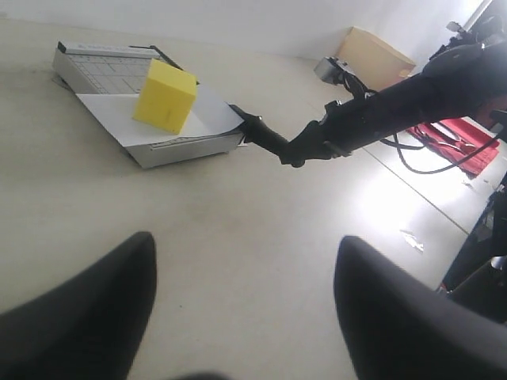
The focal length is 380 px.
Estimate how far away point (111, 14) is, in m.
0.71
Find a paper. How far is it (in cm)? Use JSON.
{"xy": [210, 118], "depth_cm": 56.2}
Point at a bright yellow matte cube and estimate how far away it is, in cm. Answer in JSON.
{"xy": [168, 95], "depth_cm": 45.9}
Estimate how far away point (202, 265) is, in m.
0.40
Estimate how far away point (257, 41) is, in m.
1.04
